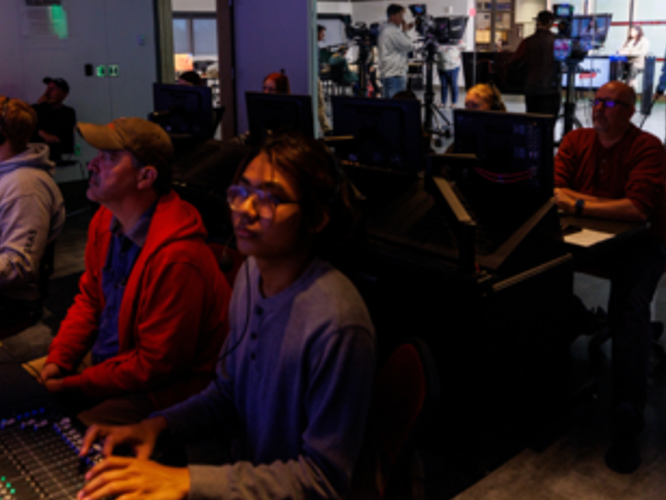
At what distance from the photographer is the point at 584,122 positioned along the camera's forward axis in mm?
7006

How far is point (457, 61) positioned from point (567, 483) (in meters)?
5.72

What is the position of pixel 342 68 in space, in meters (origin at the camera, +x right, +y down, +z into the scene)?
(0.10, -2.01, 8.13)

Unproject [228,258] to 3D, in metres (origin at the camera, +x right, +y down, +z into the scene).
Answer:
(-0.39, 0.03, 2.68)

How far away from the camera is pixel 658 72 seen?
6.06 m

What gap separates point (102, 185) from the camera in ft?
6.66

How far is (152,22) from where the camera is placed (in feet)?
26.1

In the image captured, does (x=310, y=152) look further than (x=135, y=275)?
No

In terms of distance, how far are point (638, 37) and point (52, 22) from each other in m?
5.47

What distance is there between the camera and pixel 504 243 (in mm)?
2832

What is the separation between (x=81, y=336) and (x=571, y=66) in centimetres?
547

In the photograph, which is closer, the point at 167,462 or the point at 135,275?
the point at 167,462

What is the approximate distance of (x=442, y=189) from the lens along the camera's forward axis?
2632 millimetres

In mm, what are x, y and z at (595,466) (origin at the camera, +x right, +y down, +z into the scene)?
(1026, 848, 2917)

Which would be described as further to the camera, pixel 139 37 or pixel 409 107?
pixel 139 37

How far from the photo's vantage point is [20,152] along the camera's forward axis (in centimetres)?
295

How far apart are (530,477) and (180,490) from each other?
6.58ft

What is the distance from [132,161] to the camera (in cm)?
202

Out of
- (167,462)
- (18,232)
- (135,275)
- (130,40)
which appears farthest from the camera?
(130,40)

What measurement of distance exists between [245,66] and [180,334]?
740 cm

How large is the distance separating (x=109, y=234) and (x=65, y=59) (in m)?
5.74

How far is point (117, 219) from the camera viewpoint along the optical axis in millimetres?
2232

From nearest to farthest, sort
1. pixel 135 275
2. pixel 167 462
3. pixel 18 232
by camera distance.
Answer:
pixel 167 462 → pixel 135 275 → pixel 18 232
